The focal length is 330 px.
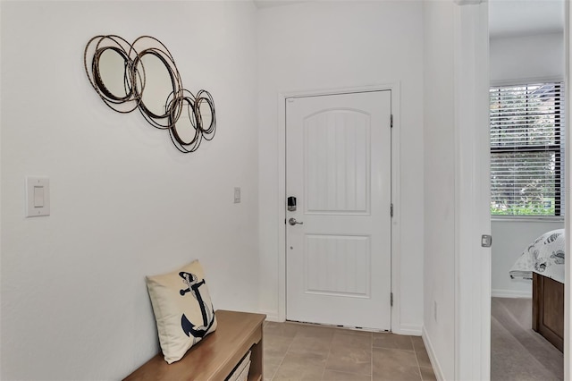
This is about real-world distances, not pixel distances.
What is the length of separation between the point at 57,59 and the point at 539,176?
4231 mm

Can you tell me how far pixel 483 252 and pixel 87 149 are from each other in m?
1.78

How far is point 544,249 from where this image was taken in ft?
8.33

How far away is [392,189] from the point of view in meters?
2.74

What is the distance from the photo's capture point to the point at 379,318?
2.77 meters

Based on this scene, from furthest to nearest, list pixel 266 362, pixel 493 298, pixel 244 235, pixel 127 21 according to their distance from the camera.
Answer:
pixel 493 298, pixel 244 235, pixel 266 362, pixel 127 21

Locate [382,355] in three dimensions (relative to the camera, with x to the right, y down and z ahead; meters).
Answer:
(0.68, 1.17, 2.35)

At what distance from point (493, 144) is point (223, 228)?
124 inches

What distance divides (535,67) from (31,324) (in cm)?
463

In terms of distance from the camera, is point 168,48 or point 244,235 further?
point 244,235

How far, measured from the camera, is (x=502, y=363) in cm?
224

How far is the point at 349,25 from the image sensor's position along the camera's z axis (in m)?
2.83

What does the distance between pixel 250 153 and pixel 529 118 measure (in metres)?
3.05

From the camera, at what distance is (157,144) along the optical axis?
1.62m

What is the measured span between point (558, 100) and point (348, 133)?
8.16 feet

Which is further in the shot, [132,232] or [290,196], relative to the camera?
[290,196]

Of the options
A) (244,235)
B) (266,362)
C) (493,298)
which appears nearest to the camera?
(266,362)

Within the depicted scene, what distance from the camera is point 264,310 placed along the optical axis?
9.89ft

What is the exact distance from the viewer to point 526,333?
2688 millimetres

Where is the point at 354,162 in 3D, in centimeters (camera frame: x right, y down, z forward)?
(58, -24, 282)

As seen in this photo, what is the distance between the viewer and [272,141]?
9.91ft

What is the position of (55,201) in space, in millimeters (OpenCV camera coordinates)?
(-760, 37, 1093)

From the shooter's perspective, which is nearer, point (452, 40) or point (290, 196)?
point (452, 40)
